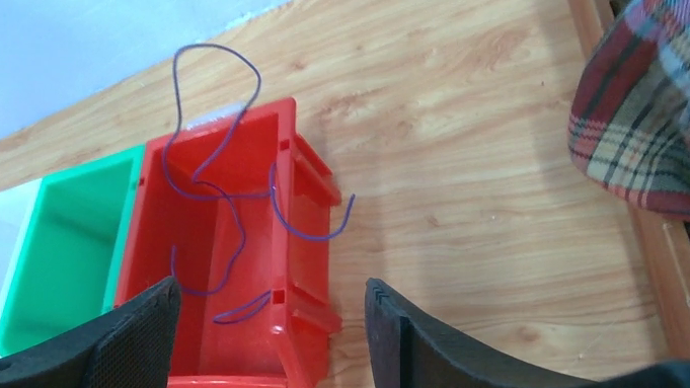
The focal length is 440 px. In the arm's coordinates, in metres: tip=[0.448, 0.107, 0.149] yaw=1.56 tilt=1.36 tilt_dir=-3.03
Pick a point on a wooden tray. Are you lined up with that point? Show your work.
Wooden tray: pixel (687, 313)
Going straight down, the gripper lands at: (390, 356)
Gap right in the image ~ 0.130 m
Gap up in the image ~ -0.003 m
Image right, in the arm's axes = (cos(yaw), sin(yaw)) = (cos(1.56), sin(1.56)) = (0.011, 1.000)
Image up, in the arm's axes = (-sin(yaw), cos(yaw)) = (-1.000, 0.011)
Move = gap right * image right + gap up * image up = 0.130 * (0.011, 1.000) + (-0.003) * (-1.000, 0.011) = (0.004, 0.130) m
Target = tip + move = (0.448, 0.107) + (0.004, 0.130) = (0.452, 0.237) m
Length of the move = sqrt(0.004**2 + 0.130**2) = 0.130 m
Lined up (within 0.02 m)? 0.130 >= 0.02, so no
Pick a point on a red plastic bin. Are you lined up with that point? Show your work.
Red plastic bin: pixel (248, 364)
Going straight down, the gripper lands at: (390, 356)
Gap right in the image ~ -0.097 m
Gap up in the image ~ 0.003 m
Image right, in the arm's axes = (cos(yaw), sin(yaw)) = (cos(1.56), sin(1.56)) = (0.011, 1.000)
Image up, in the arm's axes = (-sin(yaw), cos(yaw)) = (-1.000, 0.011)
Move = gap right * image right + gap up * image up = -0.097 * (0.011, 1.000) + 0.003 * (-1.000, 0.011) = (-0.004, -0.097) m
Target = tip + move = (0.448, 0.107) + (-0.004, -0.097) = (0.444, 0.010) m
Length of the move = sqrt((-0.004)**2 + (-0.097)**2) = 0.097 m
Lined up (within 0.02 m)? 0.097 >= 0.02, so no
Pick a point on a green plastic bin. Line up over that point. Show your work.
Green plastic bin: pixel (60, 295)
Going straight down, the gripper lands at: (390, 356)
Gap right in the image ~ -0.273 m
Gap up in the image ~ 0.067 m
Image right, in the arm's axes = (cos(yaw), sin(yaw)) = (cos(1.56), sin(1.56)) = (0.011, 1.000)
Image up, in the arm's axes = (-sin(yaw), cos(yaw)) = (-1.000, 0.011)
Move = gap right * image right + gap up * image up = -0.273 * (0.011, 1.000) + 0.067 * (-1.000, 0.011) = (-0.070, -0.272) m
Target = tip + move = (0.448, 0.107) + (-0.070, -0.272) = (0.378, -0.165) m
Length of the move = sqrt((-0.070)**2 + (-0.272)**2) = 0.281 m
Lined up to begin with (within 0.02 m)? 0.281 >= 0.02, so no
